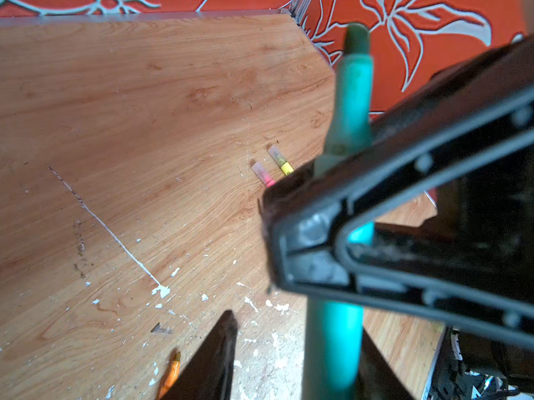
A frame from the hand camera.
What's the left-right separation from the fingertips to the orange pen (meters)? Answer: left: 0.105 m
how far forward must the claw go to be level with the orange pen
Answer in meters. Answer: about 0.066 m
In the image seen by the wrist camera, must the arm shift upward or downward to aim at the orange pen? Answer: down
